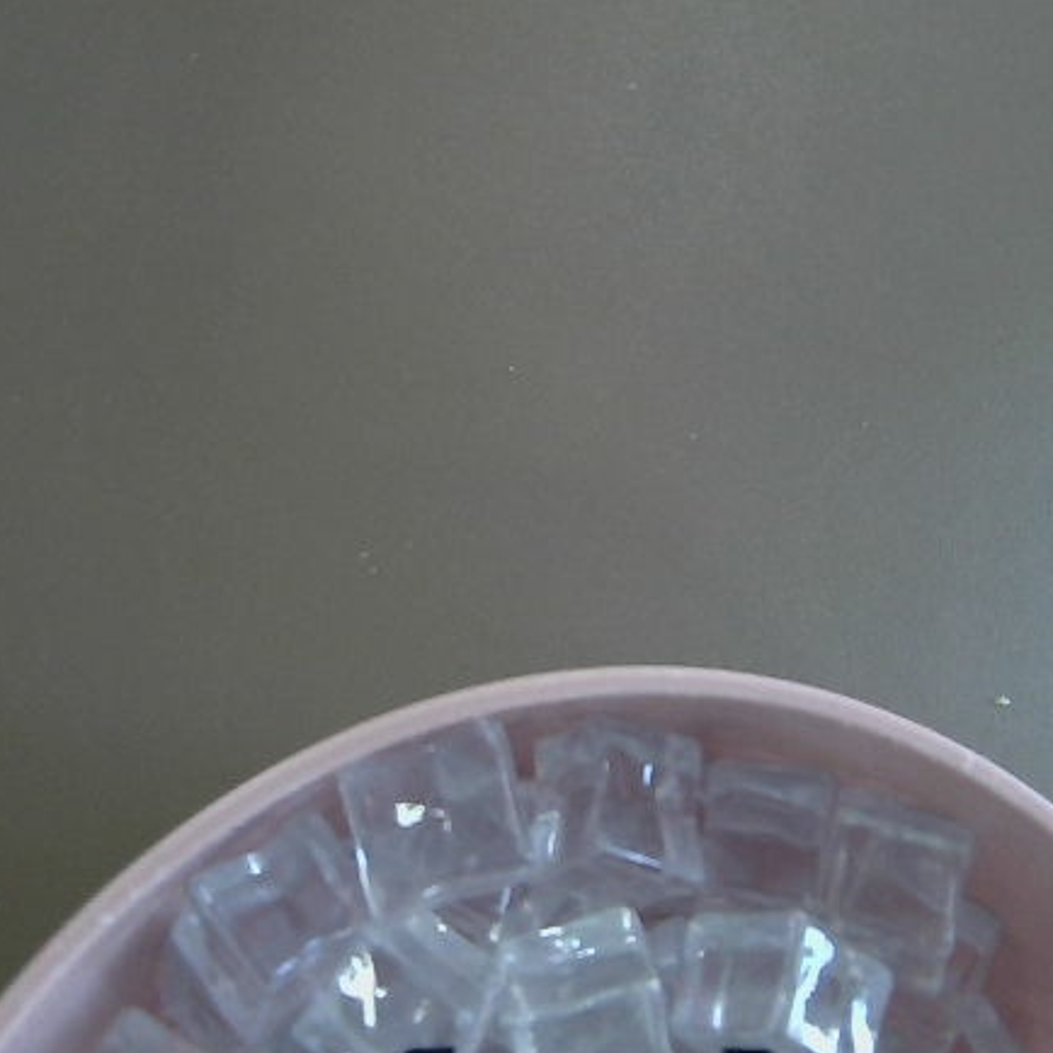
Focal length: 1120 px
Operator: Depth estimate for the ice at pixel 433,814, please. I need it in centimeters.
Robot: ~17.0cm
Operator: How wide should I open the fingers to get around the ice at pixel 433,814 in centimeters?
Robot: ~2.5cm
